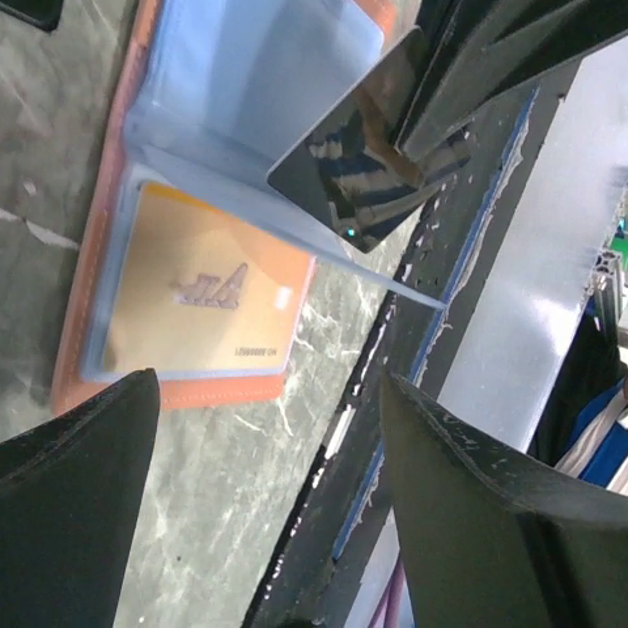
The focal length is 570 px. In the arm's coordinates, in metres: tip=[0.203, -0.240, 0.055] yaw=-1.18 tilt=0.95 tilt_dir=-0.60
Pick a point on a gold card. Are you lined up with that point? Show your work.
Gold card: pixel (212, 281)
Going straight down, the gripper lands at: (156, 331)
Error right in the image ≈ 0.023 m
Error up in the image ≈ 0.011 m
Image right, in the arm's axes = (cos(yaw), sin(yaw)) = (cos(-1.18), sin(-1.18)) = (0.381, -0.925)
Image up, in the arm's axes = (-sin(yaw), cos(yaw)) = (0.925, 0.381)
Move = error right · image right + error up · image up = 0.023 · (0.381, -0.925) + 0.011 · (0.925, 0.381) = (0.019, -0.017) m
New position = tip + move = (0.203, -0.240) + (0.019, -0.017) = (0.222, -0.257) m
Distance to move = √(0.019² + (-0.017)²) = 0.025 m
Lined up (within 0.02 m)? 0.025 ≥ 0.02, so no
